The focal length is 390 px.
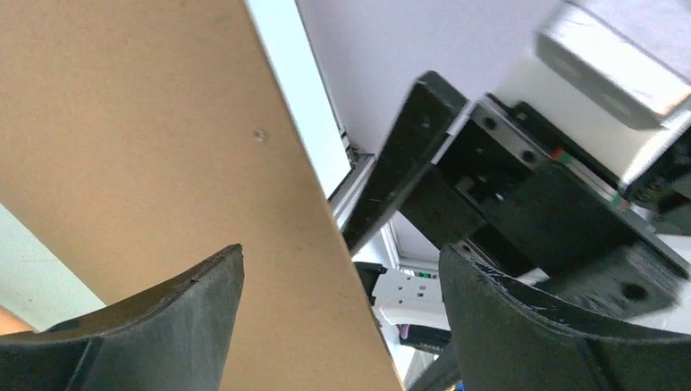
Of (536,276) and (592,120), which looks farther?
(536,276)

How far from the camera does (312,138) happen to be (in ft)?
2.058

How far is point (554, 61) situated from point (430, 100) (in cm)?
4.4

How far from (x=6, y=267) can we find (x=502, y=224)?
36.0 cm

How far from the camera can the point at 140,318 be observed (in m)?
0.077

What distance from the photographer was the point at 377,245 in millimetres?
836

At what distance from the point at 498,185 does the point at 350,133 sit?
613mm

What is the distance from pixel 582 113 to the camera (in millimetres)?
135

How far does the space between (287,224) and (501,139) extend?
9.3 centimetres

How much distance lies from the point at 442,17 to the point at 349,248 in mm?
496

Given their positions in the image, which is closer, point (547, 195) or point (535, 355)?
point (535, 355)

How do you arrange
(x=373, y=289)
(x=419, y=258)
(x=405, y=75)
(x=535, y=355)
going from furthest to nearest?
(x=419, y=258) > (x=405, y=75) > (x=373, y=289) > (x=535, y=355)

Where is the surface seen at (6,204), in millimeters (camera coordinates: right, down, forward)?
(-258, 7, 289)

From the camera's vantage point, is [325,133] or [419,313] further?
[325,133]

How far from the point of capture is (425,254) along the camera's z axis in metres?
0.924

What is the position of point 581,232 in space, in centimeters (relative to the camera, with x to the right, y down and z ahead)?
(9.0, 1.4, 14.7)

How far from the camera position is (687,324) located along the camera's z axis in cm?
27.9

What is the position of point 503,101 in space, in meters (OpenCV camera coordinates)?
(0.064, -0.038, 0.156)

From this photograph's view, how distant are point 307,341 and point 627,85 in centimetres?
18.8

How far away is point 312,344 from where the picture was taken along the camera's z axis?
216 millimetres

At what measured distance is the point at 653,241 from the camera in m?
0.133

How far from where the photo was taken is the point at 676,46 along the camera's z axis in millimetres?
93

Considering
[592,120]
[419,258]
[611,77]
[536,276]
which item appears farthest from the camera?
[419,258]
